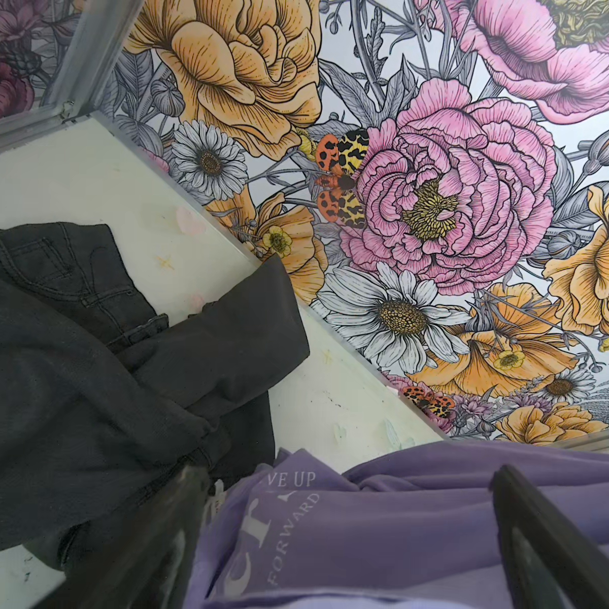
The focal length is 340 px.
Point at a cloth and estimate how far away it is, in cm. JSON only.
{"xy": [45, 402], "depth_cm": 28.1}
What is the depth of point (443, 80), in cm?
46.4
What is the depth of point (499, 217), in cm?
56.4
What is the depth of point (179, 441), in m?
0.326
